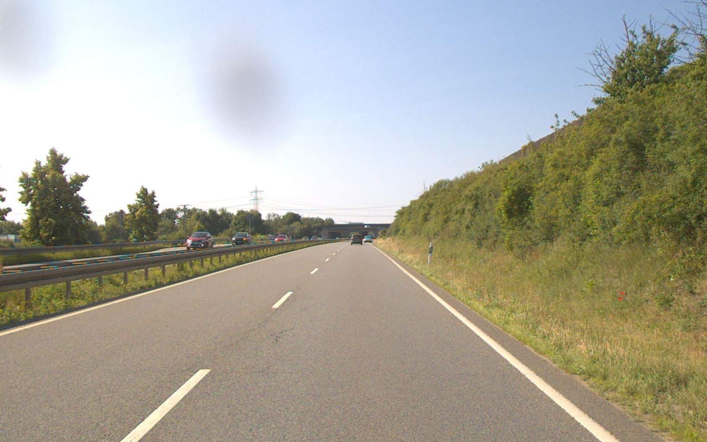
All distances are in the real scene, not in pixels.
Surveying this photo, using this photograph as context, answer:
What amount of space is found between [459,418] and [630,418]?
1.41 meters

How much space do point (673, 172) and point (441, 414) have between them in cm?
1298

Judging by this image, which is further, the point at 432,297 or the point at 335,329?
the point at 432,297

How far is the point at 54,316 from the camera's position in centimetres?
1313

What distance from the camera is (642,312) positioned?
41.4 feet

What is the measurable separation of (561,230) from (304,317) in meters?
13.2

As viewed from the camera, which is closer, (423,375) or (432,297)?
(423,375)

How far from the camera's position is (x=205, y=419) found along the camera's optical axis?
5729 millimetres

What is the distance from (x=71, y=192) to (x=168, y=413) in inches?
2009

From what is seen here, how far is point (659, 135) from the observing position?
1610 cm

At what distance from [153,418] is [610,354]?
4.99 metres

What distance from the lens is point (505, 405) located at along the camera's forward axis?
6149 millimetres

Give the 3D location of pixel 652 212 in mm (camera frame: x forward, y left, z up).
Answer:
(13714, -5945, 153)

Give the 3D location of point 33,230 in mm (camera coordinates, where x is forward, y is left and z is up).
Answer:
(51441, 23275, -667)

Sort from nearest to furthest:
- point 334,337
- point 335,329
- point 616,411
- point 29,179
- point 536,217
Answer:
1. point 616,411
2. point 334,337
3. point 335,329
4. point 536,217
5. point 29,179

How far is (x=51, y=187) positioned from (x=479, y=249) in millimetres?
32936

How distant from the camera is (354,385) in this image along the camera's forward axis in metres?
6.97

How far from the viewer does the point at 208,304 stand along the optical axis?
15023mm

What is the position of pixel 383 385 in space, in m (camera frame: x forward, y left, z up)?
(6.93, -0.30, -1.56)

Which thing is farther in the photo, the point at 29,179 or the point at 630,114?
the point at 29,179

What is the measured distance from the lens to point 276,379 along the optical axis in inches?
284

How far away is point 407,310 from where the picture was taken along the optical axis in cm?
1381

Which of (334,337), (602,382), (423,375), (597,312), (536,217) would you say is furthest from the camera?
(536,217)
